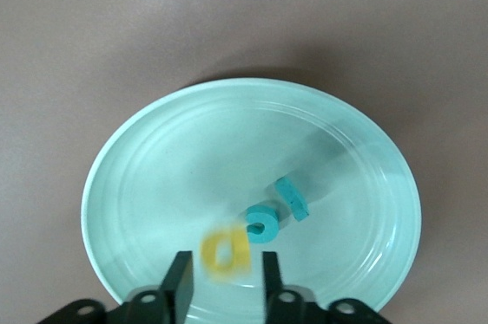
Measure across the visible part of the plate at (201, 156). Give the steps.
Real size ≈ 18.8 cm
Opposite edges: (88, 255), (406, 162)
Size in the image = sqrt((406 - 88)^2 + (255 - 162)^2) = 331 px
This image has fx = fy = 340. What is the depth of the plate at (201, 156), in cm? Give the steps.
Distance = focal length * real size / size in the image = 340 * 18.8 / 331 = 19.3 cm
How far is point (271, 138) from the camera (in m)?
0.19
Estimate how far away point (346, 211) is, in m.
0.21
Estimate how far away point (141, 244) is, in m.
0.22
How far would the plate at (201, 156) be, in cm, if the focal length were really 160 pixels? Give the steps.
Distance = focal length * real size / size in the image = 160 * 18.8 / 331 = 9.1 cm
